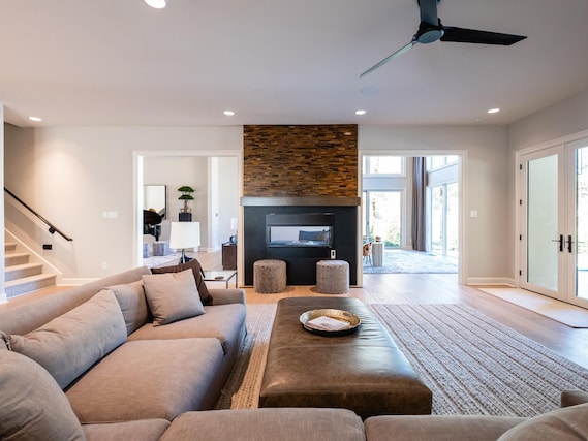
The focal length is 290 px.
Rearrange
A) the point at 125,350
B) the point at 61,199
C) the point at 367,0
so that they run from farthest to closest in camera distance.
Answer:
the point at 61,199, the point at 367,0, the point at 125,350

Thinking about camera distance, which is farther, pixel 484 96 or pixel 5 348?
pixel 484 96

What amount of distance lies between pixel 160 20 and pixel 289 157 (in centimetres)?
294

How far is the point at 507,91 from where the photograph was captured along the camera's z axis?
380 cm

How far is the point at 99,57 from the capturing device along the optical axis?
2751mm

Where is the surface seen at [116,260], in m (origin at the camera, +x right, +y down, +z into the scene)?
(-3.19, 0.72, 4.98)

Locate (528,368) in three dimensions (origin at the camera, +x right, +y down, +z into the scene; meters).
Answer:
(1.83, 1.16, 2.35)

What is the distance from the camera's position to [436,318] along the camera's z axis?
11.3 feet

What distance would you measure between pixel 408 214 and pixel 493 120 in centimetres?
561

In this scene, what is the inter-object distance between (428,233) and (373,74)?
7438mm

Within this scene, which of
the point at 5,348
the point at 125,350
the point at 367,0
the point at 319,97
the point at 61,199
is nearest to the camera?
the point at 5,348

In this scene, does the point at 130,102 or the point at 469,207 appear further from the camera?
the point at 469,207

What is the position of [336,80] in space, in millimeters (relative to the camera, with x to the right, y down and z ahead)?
(480, -1632, 3369)

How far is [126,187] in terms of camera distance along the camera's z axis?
4.98 m

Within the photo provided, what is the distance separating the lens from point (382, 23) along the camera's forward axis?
2410mm

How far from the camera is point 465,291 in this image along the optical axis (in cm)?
472

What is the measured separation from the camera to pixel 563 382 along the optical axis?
217 cm

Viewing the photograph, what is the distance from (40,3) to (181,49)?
103 cm

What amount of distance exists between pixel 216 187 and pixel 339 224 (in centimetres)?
582

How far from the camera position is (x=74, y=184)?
4.92 metres

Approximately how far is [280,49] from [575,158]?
4.16 metres

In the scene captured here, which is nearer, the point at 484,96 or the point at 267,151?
the point at 484,96

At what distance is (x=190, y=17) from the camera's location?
88.6 inches
